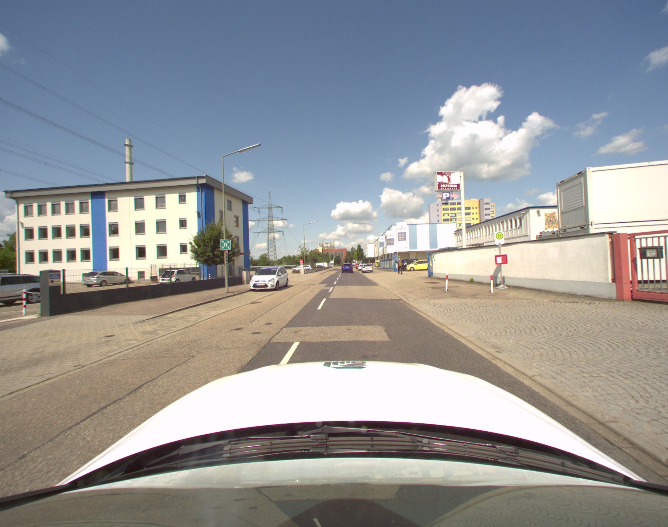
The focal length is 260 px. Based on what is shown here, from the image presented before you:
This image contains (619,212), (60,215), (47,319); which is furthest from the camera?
(60,215)

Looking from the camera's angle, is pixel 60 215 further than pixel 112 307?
Yes

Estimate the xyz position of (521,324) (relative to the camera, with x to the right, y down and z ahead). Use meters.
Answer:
(4.43, 1.42, 6.04)

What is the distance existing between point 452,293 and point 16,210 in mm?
53007

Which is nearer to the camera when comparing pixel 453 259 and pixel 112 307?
pixel 112 307

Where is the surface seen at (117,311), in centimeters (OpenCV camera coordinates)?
(-838, 183, 1042)

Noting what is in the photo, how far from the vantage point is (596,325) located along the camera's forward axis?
5524 millimetres

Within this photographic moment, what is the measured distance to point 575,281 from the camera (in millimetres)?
9047

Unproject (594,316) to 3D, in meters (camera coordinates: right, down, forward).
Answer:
(6.38, 1.28, 6.21)

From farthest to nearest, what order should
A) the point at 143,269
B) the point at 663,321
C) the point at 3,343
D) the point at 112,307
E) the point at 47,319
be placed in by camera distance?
the point at 143,269 > the point at 112,307 > the point at 47,319 > the point at 3,343 > the point at 663,321

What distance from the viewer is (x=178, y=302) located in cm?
1264

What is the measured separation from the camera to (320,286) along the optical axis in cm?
2006

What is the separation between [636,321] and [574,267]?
4082mm

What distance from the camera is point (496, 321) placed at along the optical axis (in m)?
6.56

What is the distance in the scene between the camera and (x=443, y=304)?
31.3 feet

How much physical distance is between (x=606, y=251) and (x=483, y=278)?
19.8ft

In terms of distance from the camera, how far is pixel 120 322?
8.59m

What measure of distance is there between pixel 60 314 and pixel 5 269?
74840mm

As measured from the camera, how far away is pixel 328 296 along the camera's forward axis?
13.1 metres

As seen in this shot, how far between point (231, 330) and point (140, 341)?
2.00 m

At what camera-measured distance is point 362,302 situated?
433 inches

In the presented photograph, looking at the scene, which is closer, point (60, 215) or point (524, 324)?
point (524, 324)

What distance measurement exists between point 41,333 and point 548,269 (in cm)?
1686
